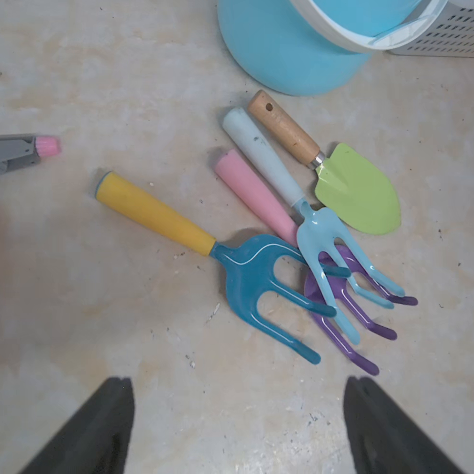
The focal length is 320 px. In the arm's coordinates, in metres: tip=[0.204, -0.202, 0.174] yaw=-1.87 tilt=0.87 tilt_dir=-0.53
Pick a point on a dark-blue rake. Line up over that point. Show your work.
Dark-blue rake: pixel (250, 277)
Going straight down, the gripper lands at: (172, 355)
Offset right in the picture ≈ 0.058 m
Offset up in the picture ≈ 0.054 m
Picture right, in the arm's axes = (cos(yaw), sin(yaw)) = (cos(-1.87), sin(-1.87)) = (-0.295, -0.956)
Picture up, in the arm's axes = (-sin(yaw), cos(yaw)) = (0.956, -0.295)
Move = offset right · picture right + offset up · picture up = 0.058 · (-0.295, -0.956) + 0.054 · (0.956, -0.295) = (0.035, -0.071) m
Goal = tip + move = (0.204, -0.202) + (0.035, -0.071) = (0.239, -0.273) m
Length of the move = √(0.035² + (-0.071)²) = 0.079 m
Lined up before the move (within 0.02 m)? 0.079 ≥ 0.02, so no
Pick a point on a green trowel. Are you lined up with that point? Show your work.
Green trowel: pixel (355, 192)
Going straight down, the gripper lands at: (172, 355)
Offset right in the picture ≈ 0.170 m
Offset up in the picture ≈ 0.137 m
Picture right, in the arm's axes = (cos(yaw), sin(yaw)) = (cos(-1.87), sin(-1.87)) = (-0.295, -0.956)
Picture up, in the arm's axes = (-sin(yaw), cos(yaw)) = (0.956, -0.295)
Move = offset right · picture right + offset up · picture up = 0.170 · (-0.295, -0.956) + 0.137 · (0.956, -0.295) = (0.081, -0.203) m
Goal = tip + move = (0.204, -0.202) + (0.081, -0.203) = (0.285, -0.405) m
Length of the move = √(0.081² + (-0.203)²) = 0.219 m
Lined up (within 0.02 m)? 0.219 ≥ 0.02, so no
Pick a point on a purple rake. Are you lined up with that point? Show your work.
Purple rake: pixel (249, 190)
Going straight down, the gripper lands at: (172, 355)
Offset right in the picture ≈ 0.057 m
Offset up in the picture ≈ 0.123 m
Picture right, in the arm's axes = (cos(yaw), sin(yaw)) = (cos(-1.87), sin(-1.87)) = (-0.295, -0.956)
Picture up, in the arm's axes = (-sin(yaw), cos(yaw)) = (0.956, -0.295)
Move = offset right · picture right + offset up · picture up = 0.057 · (-0.295, -0.956) + 0.123 · (0.956, -0.295) = (0.101, -0.091) m
Goal = tip + move = (0.204, -0.202) + (0.101, -0.091) = (0.305, -0.293) m
Length of the move = √(0.101² + (-0.091)²) = 0.136 m
Lined up (within 0.02 m)? 0.136 ≥ 0.02, so no
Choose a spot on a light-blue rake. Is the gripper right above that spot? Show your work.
Light-blue rake: pixel (318, 230)
Going straight down, the gripper lands at: (172, 355)
Offset right in the picture ≈ 0.122 m
Offset up in the picture ≈ 0.095 m
Picture right, in the arm's axes = (cos(yaw), sin(yaw)) = (cos(-1.87), sin(-1.87)) = (-0.295, -0.956)
Picture up, in the arm's axes = (-sin(yaw), cos(yaw)) = (0.956, -0.295)
Move = offset right · picture right + offset up · picture up = 0.122 · (-0.295, -0.956) + 0.095 · (0.956, -0.295) = (0.055, -0.145) m
Goal = tip + move = (0.204, -0.202) + (0.055, -0.145) = (0.259, -0.347) m
Length of the move = √(0.055² + (-0.145)²) = 0.155 m
Lined up (within 0.02 m)? 0.155 ≥ 0.02, so no
